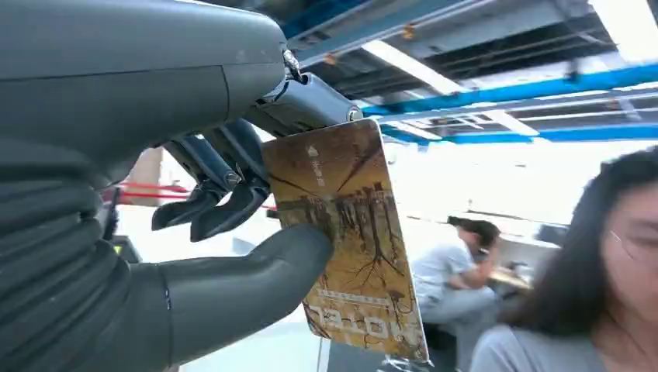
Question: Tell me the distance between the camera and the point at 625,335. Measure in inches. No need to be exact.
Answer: Roughly 17 inches.

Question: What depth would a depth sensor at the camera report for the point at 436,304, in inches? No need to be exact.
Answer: The camera is 84 inches from the point at 436,304.

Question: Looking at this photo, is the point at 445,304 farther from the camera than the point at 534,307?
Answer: yes

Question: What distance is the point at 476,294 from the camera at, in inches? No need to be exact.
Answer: 83 inches, roughly.

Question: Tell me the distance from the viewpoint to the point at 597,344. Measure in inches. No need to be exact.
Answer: Approximately 18 inches.

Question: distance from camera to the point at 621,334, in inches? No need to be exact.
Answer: Roughly 17 inches from the viewpoint.

